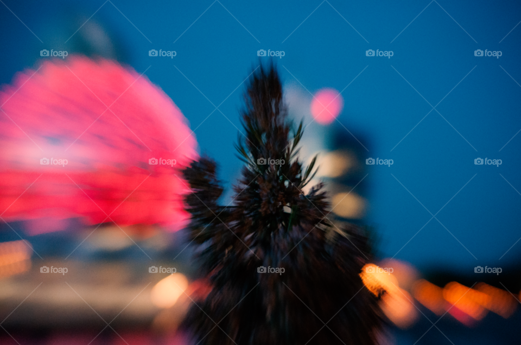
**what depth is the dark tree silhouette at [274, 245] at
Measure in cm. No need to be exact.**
Close to 34 cm.

